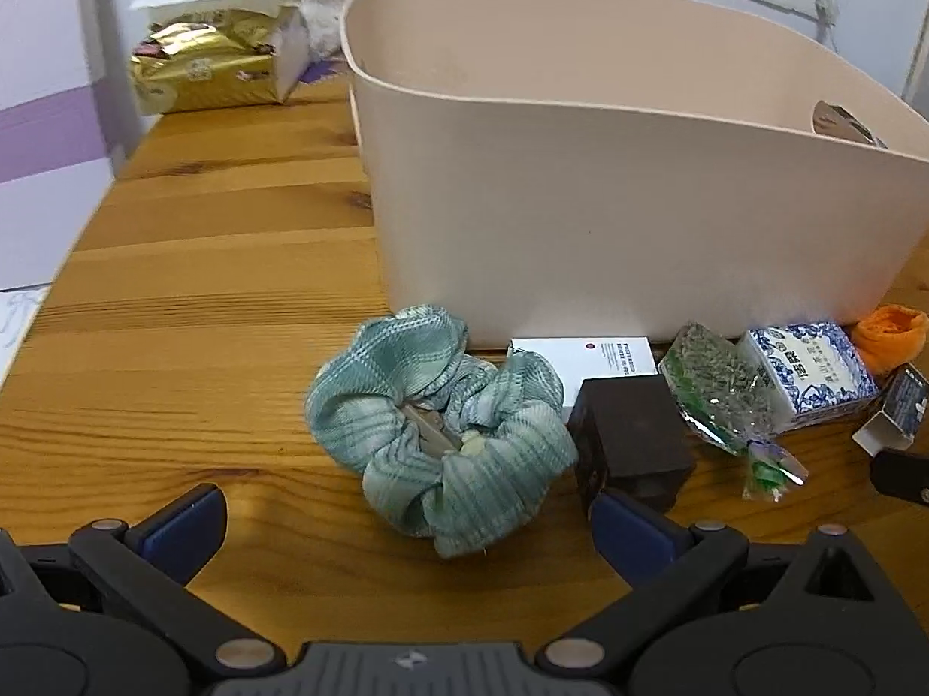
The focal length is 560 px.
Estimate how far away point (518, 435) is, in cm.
16.1
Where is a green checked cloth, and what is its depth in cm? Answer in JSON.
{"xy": [467, 498], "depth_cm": 15.4}
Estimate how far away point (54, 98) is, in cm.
48.8
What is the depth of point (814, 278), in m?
0.196
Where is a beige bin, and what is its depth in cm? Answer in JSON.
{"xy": [583, 159], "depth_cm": 15.1}
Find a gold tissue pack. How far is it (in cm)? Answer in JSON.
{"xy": [228, 43], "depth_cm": 38.9}
